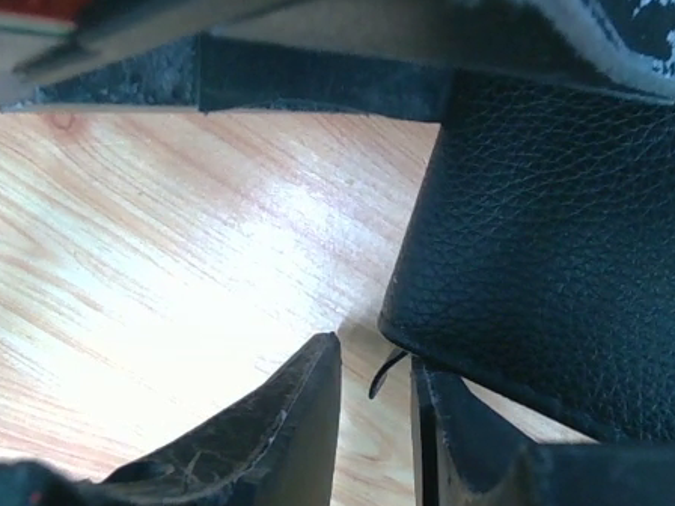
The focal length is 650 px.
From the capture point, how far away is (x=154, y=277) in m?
0.165

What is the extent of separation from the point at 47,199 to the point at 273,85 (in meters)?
0.091

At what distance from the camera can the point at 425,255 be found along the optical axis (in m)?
0.128

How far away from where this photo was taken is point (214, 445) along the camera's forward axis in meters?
0.086

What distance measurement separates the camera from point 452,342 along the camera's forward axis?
123mm

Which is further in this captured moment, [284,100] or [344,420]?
[344,420]

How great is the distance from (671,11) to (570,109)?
37mm

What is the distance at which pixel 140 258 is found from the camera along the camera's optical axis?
0.543 ft

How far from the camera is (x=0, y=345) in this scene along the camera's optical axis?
17.6 cm

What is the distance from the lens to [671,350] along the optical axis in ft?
0.365

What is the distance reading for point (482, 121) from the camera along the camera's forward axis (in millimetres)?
124

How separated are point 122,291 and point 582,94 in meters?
0.118

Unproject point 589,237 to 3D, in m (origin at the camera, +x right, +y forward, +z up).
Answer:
(0.047, 0.116, 0.003)

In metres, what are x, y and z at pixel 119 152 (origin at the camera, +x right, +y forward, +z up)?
(-0.053, 0.165, 0.024)

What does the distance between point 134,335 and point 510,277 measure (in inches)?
3.82

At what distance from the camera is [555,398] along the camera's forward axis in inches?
4.60

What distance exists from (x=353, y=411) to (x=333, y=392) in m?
0.012

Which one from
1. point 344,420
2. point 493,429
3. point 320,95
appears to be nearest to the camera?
point 493,429

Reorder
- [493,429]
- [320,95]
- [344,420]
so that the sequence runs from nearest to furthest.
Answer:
[493,429], [320,95], [344,420]

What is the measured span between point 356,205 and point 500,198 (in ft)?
0.135

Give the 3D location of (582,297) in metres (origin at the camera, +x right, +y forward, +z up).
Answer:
(0.046, 0.116, -0.008)

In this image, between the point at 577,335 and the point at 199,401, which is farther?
the point at 199,401
